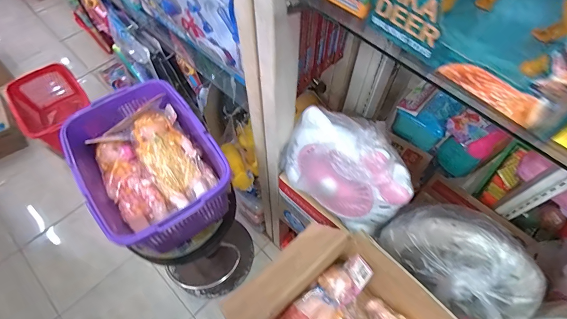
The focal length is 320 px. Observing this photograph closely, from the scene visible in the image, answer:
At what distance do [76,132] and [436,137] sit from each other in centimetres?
103.2

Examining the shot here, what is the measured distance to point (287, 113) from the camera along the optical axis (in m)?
0.66

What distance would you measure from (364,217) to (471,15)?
16.66 inches

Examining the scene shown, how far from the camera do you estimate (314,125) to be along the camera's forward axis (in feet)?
2.11

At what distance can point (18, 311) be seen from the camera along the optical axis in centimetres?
131.7

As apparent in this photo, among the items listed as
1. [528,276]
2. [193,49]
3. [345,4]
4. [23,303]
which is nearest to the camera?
[345,4]

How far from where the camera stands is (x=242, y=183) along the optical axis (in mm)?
1050

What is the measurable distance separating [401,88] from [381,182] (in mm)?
781

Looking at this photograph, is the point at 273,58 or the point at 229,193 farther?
the point at 229,193

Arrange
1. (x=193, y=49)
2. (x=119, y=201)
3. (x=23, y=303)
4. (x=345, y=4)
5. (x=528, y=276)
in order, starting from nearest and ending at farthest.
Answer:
(x=345, y=4), (x=528, y=276), (x=119, y=201), (x=193, y=49), (x=23, y=303)

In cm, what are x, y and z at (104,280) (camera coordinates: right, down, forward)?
(-77.0, 51.7, 139.2)

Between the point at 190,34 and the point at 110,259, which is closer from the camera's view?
the point at 190,34

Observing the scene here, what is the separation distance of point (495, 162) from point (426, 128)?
24.2 centimetres

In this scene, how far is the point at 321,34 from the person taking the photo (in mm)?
688

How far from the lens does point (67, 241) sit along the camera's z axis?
1515 mm

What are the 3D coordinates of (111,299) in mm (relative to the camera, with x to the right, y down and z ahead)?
(-726, 591, 1371)

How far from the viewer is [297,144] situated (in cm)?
69.6

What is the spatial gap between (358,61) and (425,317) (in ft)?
1.97

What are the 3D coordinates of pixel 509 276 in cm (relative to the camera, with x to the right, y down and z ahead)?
(34.8, 18.0, 49.9)

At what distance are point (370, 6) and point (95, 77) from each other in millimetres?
2030

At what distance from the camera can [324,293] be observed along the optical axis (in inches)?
26.00

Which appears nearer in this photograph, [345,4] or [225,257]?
[345,4]

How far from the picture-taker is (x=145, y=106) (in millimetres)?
840
